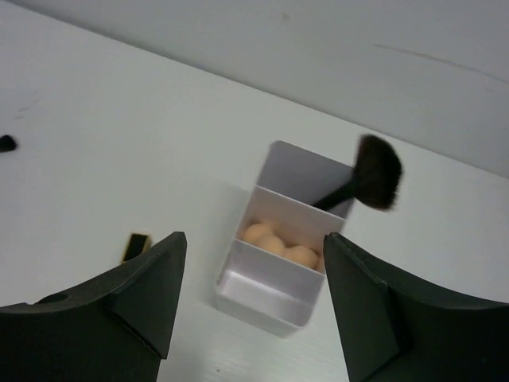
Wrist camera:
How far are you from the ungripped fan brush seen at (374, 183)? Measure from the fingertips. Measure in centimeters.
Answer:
15.5
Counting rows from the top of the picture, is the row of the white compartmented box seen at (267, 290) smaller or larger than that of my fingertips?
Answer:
larger
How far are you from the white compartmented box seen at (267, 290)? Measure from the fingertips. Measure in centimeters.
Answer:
22.6
